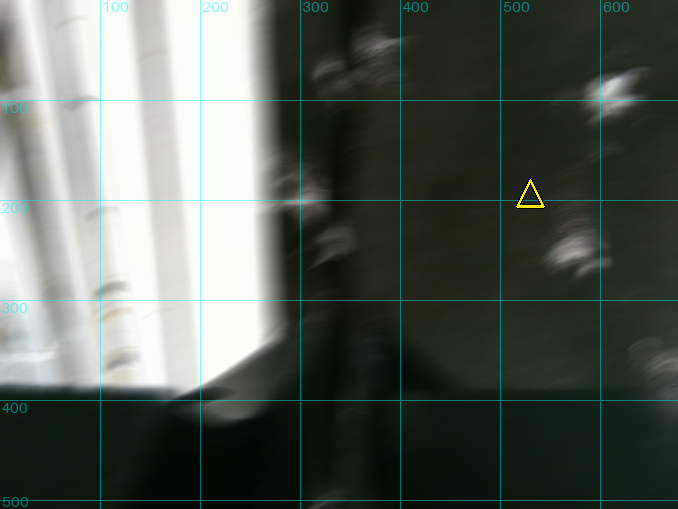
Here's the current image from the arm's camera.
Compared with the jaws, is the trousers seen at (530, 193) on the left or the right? My answer: right.
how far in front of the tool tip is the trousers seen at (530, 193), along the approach Around 4 cm forward.
